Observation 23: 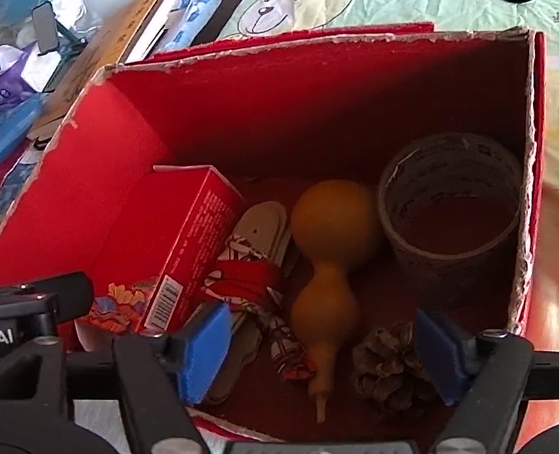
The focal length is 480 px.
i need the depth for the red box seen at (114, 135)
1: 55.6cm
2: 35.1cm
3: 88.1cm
2
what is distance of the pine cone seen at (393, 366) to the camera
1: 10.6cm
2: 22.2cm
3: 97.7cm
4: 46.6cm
2
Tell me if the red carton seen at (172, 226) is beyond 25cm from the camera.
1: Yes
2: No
1
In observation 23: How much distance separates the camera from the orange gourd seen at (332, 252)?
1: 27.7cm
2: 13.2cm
1
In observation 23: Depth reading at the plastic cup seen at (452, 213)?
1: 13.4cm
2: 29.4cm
2
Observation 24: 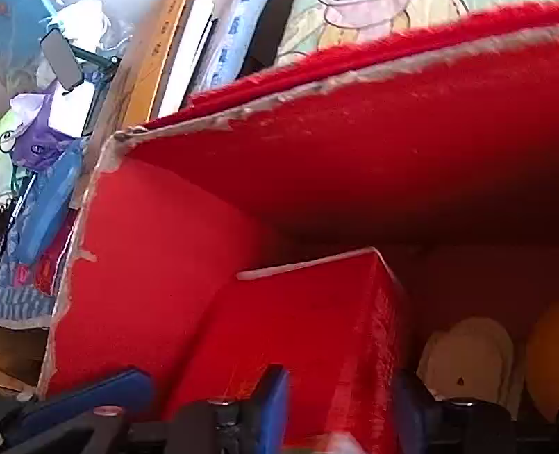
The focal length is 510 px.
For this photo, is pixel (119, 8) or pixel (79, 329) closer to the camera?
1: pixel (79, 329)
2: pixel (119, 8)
1
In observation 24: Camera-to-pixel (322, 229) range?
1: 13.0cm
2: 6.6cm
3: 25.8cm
3
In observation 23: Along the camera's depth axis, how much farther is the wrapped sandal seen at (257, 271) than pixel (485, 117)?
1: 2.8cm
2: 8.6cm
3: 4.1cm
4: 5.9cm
4
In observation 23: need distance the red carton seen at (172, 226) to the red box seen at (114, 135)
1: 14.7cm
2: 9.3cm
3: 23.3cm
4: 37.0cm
2
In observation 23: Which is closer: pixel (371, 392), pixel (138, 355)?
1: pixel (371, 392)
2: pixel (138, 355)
2
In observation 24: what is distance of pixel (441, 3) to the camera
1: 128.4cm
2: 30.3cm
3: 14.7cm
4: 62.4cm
2
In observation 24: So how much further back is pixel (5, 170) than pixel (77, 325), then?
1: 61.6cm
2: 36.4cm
1
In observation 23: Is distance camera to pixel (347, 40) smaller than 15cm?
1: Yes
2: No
2
